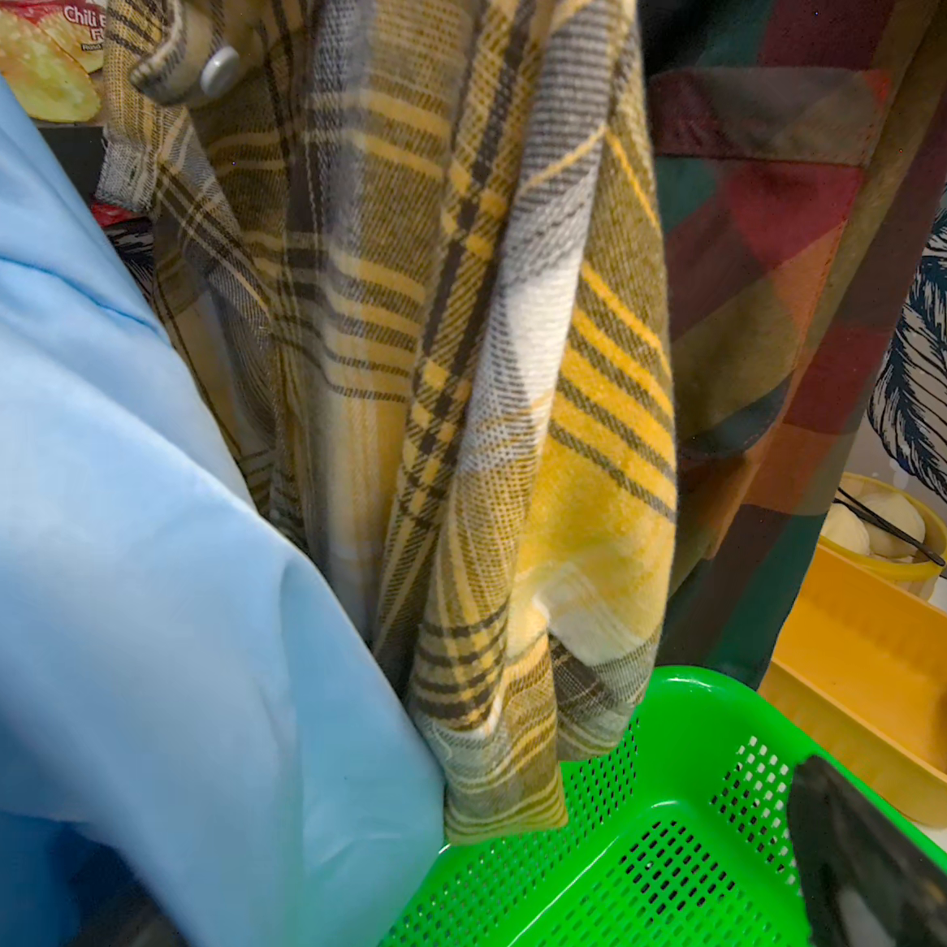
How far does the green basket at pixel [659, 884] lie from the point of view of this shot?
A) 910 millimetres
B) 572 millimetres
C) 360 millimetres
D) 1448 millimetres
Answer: C
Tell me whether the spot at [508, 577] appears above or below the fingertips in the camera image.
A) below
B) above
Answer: B
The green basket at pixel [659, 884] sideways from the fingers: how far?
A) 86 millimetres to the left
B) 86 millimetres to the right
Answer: B
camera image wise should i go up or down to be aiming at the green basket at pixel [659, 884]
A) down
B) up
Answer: A
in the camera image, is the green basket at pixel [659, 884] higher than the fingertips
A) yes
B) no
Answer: B
